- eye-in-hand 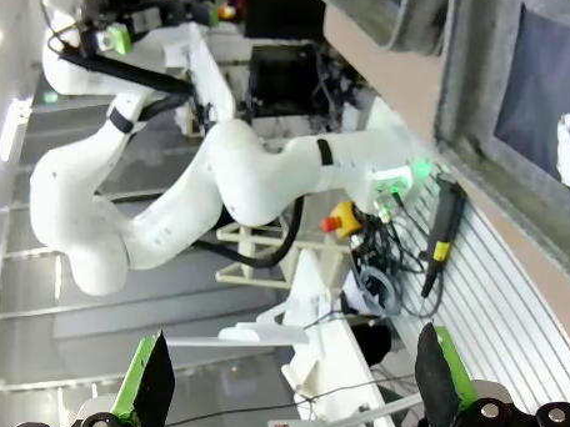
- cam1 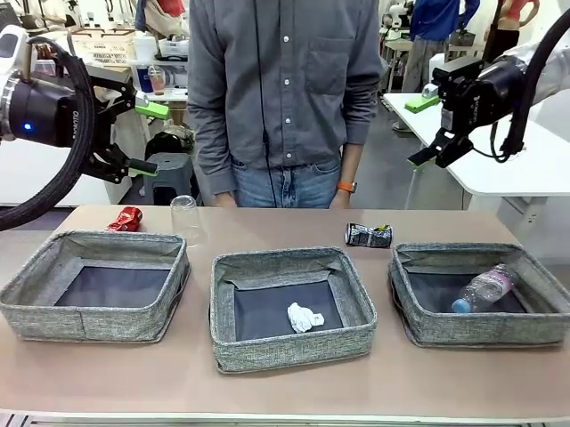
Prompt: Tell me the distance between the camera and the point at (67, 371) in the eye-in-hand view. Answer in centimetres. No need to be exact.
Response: ~254 centimetres

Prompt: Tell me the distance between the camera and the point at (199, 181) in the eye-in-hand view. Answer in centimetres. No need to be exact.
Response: ~81 centimetres

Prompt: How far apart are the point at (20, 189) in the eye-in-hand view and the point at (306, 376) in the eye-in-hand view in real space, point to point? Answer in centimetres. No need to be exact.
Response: ~371 centimetres

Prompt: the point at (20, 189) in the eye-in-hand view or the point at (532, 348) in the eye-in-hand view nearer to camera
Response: The point at (532, 348) in the eye-in-hand view

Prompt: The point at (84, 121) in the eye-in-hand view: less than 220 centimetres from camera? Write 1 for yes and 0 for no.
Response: 0

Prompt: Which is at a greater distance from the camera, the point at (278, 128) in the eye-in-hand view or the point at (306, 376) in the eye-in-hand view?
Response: The point at (278, 128) in the eye-in-hand view

